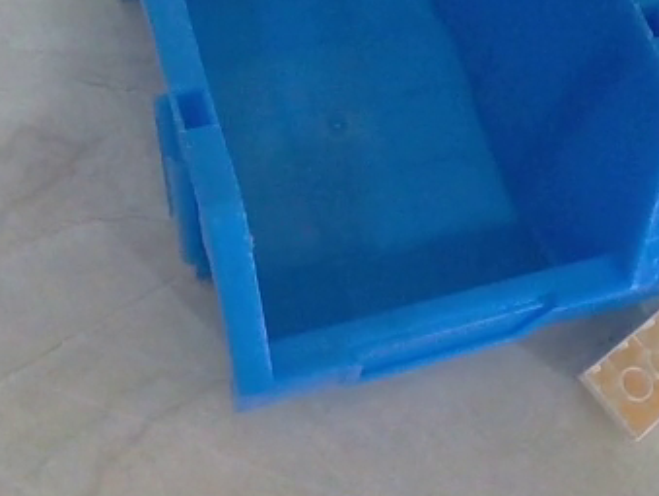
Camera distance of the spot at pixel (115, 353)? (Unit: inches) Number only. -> 11.3
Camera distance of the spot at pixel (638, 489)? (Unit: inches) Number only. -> 11.6
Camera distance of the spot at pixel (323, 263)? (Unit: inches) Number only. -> 12.3
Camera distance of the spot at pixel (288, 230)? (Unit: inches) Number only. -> 12.4
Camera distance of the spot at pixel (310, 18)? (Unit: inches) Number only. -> 14.1
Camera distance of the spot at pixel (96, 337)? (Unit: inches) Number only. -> 11.4
